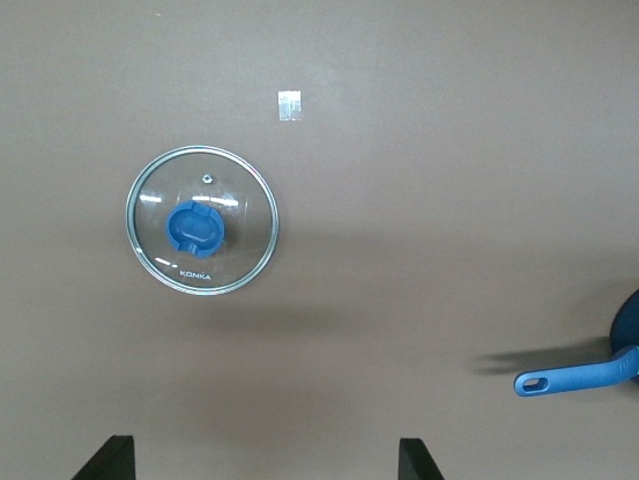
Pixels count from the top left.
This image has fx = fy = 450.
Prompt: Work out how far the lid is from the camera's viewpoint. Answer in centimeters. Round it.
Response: 46 centimeters.

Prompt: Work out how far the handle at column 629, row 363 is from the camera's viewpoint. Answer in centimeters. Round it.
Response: 50 centimeters.

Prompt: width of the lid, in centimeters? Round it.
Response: 17 centimeters.

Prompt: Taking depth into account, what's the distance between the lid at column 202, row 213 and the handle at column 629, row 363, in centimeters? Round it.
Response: 50 centimeters.

